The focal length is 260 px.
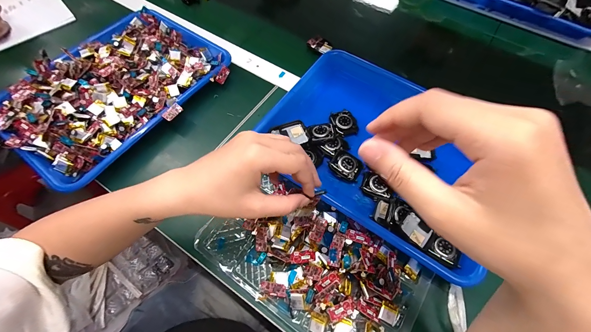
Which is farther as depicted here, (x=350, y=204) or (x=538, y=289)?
(x=350, y=204)

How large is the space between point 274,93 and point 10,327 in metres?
0.400

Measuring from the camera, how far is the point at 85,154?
1.231ft

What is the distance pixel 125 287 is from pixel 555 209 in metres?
0.984

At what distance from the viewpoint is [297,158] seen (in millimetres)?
221

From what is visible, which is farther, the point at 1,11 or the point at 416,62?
the point at 416,62

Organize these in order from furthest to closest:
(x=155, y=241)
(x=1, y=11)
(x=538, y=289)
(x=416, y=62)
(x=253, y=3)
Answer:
(x=253, y=3) > (x=416, y=62) > (x=155, y=241) > (x=1, y=11) > (x=538, y=289)

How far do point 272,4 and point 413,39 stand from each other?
2.471 ft

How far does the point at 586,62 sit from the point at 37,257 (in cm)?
99.1

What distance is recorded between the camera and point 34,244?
24.1cm

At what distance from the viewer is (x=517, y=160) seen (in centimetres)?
10.9

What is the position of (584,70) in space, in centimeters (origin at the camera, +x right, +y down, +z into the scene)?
(64.5, -21.3, 58.3)

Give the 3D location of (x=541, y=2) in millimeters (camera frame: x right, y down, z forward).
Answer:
(494, -328, 524)

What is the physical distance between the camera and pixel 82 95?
40.2 cm

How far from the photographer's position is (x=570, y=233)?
0.115m

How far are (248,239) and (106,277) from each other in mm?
734

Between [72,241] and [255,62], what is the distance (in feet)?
1.255

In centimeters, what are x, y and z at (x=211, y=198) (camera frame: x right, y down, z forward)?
(-6.9, 2.7, 21.5)

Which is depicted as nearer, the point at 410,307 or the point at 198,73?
the point at 410,307

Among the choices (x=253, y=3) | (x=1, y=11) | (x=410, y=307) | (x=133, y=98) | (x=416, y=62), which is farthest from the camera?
(x=253, y=3)

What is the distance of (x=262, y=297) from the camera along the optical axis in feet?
0.978

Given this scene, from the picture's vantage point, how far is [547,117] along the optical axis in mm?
121

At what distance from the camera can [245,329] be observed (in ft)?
1.373
